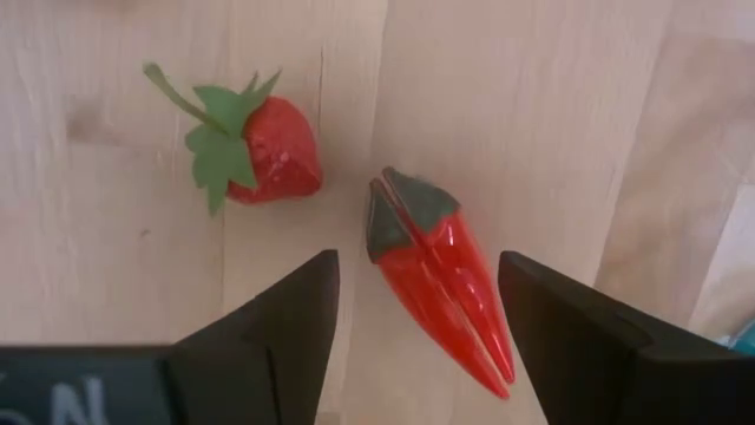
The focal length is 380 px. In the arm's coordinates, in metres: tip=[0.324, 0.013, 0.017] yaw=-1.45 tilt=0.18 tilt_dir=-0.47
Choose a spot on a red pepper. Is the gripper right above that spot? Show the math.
Red pepper: pixel (442, 283)
Going straight down, the gripper lands at: (411, 275)
Offset right in the picture ~ 0.010 m
Offset up in the picture ~ -0.003 m
Picture right, in the arm's axes = (cos(yaw), sin(yaw)) = (cos(-1.45), sin(-1.45)) = (0.121, -0.993)
Picture up, in the arm's axes = (-sin(yaw), cos(yaw)) = (0.993, 0.121)
Move = offset right * picture right + offset up * picture up = 0.010 * (0.121, -0.993) + (-0.003) * (0.993, 0.121) = (-0.002, -0.010) m
Target = tip + move = (0.324, 0.013) + (-0.002, -0.010) = (0.322, 0.003) m
Distance to move = sqrt((-0.002)**2 + (-0.010)**2) = 0.010 m
Lined up (within 0.02 m)? 0.010 < 0.02, so yes
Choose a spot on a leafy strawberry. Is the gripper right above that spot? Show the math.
Leafy strawberry: pixel (255, 150)
Going straight down, the gripper lands at: (411, 275)
Offset right in the picture ~ -0.041 m
Offset up in the picture ~ 0.036 m
Picture right, in the arm's axes = (cos(yaw), sin(yaw)) = (cos(-1.45), sin(-1.45)) = (0.121, -0.993)
Picture up, in the arm's axes = (-sin(yaw), cos(yaw)) = (0.993, 0.121)
Move = offset right * picture right + offset up * picture up = -0.041 * (0.121, -0.993) + 0.036 * (0.993, 0.121) = (0.031, 0.045) m
Target = tip + move = (0.324, 0.013) + (0.031, 0.045) = (0.355, 0.058) m
Distance to move = sqrt(0.031**2 + 0.045**2) = 0.055 m
Lined up (within 0.02 m)? 0.055 >= 0.02, so no
